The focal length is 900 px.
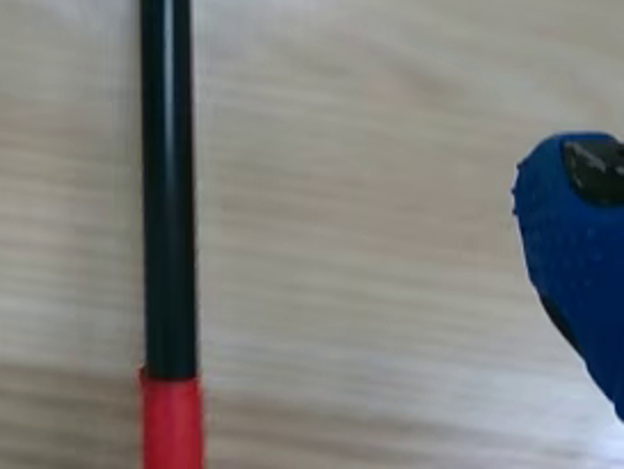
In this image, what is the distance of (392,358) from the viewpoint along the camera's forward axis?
9.29 inches

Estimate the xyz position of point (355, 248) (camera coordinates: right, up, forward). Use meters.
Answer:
(0.011, -0.003, 0.232)

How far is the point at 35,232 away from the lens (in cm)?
21.4

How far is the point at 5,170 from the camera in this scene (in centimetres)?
21.1

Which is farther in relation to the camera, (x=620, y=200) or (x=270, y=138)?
(x=270, y=138)

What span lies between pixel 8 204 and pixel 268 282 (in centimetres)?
6.7

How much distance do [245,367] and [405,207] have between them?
5.7 cm

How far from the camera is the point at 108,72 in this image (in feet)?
0.706

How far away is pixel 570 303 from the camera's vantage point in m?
0.106

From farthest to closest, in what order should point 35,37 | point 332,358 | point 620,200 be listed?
point 332,358
point 35,37
point 620,200

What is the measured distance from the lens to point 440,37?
23.3 cm

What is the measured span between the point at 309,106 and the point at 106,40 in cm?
5.4

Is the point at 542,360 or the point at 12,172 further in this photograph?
the point at 542,360

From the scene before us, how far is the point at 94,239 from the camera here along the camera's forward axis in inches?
8.55

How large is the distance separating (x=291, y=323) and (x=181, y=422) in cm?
3.7

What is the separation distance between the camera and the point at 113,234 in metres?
0.218

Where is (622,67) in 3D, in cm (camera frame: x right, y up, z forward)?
(8.4, 4.5, 24.5)

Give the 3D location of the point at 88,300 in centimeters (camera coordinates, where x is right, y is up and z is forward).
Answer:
(-5.5, -1.6, 21.8)

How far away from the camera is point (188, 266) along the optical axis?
215 mm

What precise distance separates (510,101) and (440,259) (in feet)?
0.150

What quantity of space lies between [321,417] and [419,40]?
0.100 metres

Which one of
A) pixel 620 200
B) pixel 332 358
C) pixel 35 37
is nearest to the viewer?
pixel 620 200
